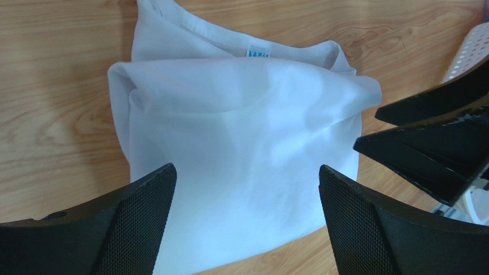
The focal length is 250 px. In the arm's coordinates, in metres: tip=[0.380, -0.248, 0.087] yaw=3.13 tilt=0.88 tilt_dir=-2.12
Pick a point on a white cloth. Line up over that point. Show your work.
White cloth: pixel (250, 119)
Spot straight below the gripper: (214, 156)
Gap right in the picture ≈ 0.031 m
Gap up in the picture ≈ 0.027 m
Picture right, in the arm's axes = (cos(yaw), sin(yaw)) = (cos(3.13), sin(3.13)) = (-1.000, 0.012)
Picture up, in the arm's axes = (-sin(yaw), cos(yaw)) = (-0.012, -1.000)
Move = gap right × picture right + gap up × picture up = 0.031 × (-1.000, 0.012) + 0.027 × (-0.012, -1.000) = (-0.031, -0.027) m
Target = tip + move = (0.380, -0.248) + (-0.031, -0.027) = (0.349, -0.275) m
Distance to move = √((-0.031)² + (-0.027)²) = 0.041 m
Lined up before moving (within 0.02 m)? 0.041 ≥ 0.02, so no
